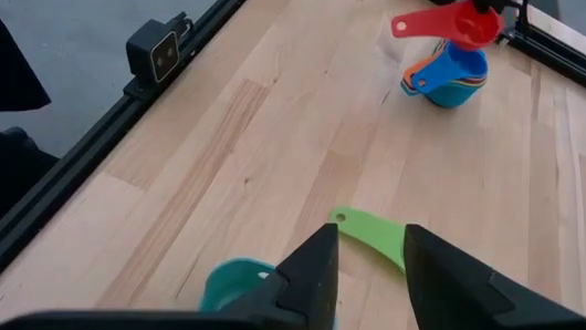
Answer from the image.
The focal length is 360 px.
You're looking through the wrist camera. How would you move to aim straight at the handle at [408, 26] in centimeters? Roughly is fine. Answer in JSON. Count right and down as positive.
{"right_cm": 8, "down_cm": -8}

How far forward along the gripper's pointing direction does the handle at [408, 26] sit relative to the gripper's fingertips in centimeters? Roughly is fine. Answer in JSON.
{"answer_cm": 40}

